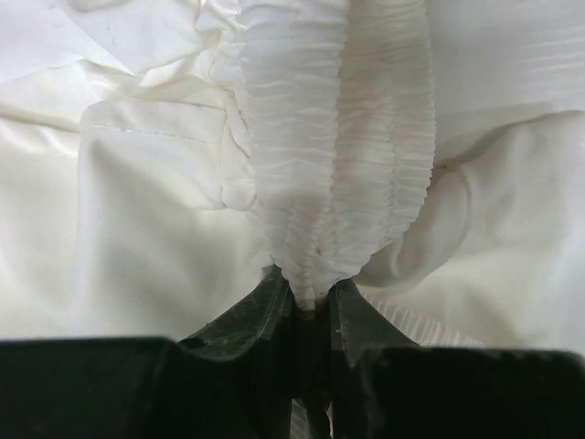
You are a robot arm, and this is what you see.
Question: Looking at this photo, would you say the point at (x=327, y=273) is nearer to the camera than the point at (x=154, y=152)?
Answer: yes

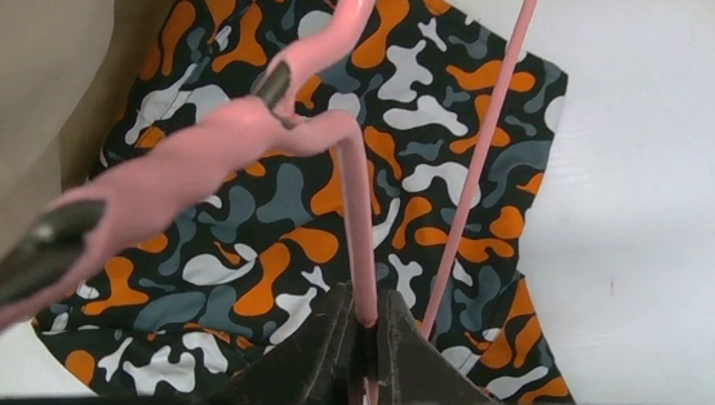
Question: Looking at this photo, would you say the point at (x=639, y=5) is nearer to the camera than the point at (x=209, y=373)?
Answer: no

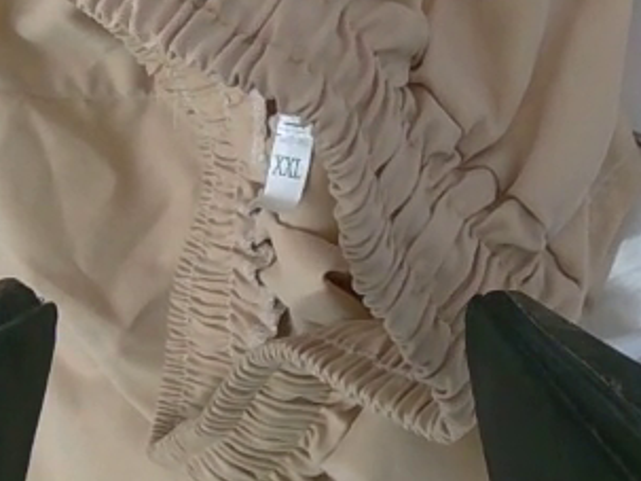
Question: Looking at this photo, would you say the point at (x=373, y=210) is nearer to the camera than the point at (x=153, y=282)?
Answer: yes

